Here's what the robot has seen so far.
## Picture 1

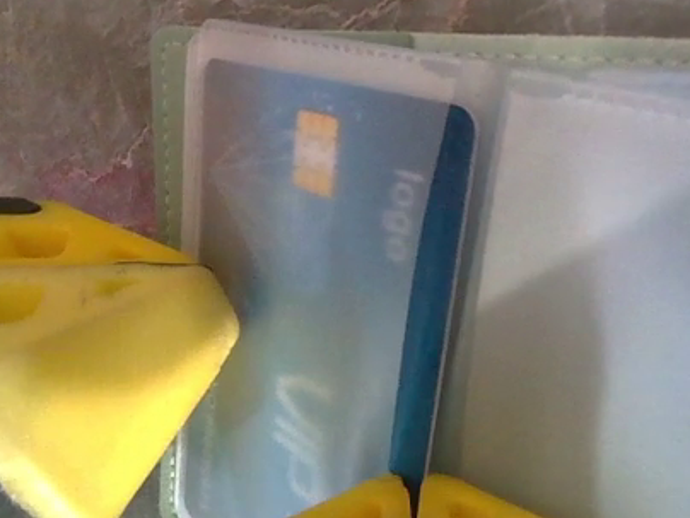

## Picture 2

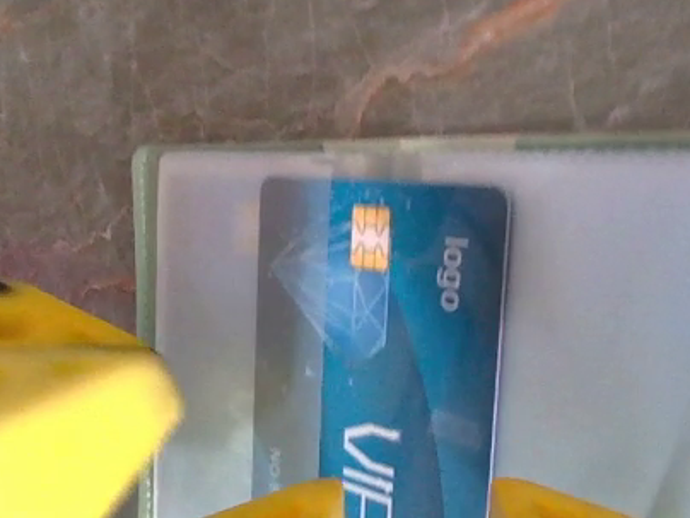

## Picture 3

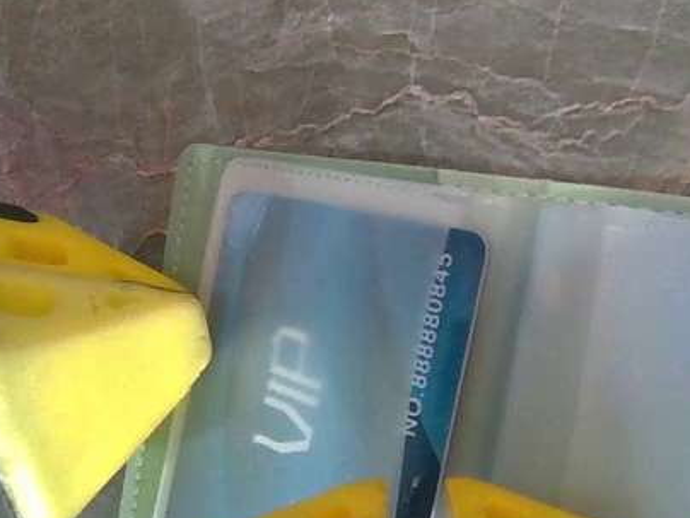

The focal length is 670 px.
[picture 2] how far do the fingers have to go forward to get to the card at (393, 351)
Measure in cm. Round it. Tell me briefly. 3 cm ahead.
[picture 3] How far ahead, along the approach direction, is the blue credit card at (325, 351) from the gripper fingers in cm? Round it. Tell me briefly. Roughly 3 cm.
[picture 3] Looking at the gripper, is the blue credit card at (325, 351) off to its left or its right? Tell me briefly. Left, that's it.
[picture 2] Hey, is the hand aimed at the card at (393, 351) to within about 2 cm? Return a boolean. True
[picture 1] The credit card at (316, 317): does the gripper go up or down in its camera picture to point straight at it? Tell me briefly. Up, toward the credit card at (316, 317).
